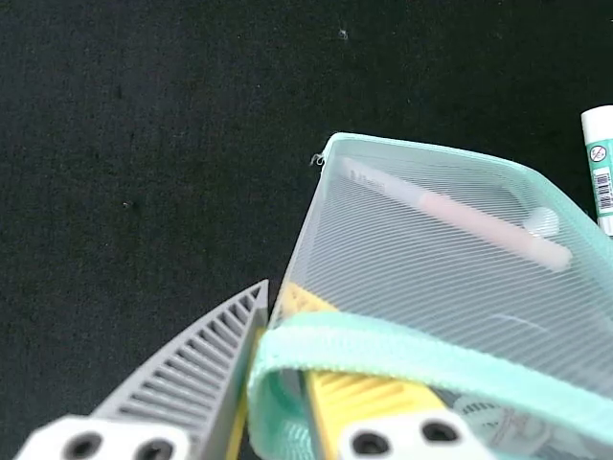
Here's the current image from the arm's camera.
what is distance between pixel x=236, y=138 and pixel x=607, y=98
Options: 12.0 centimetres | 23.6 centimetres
23.6 centimetres
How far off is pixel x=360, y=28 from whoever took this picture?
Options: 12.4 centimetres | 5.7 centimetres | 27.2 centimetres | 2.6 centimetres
27.2 centimetres
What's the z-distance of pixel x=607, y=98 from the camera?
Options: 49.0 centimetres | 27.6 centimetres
27.6 centimetres
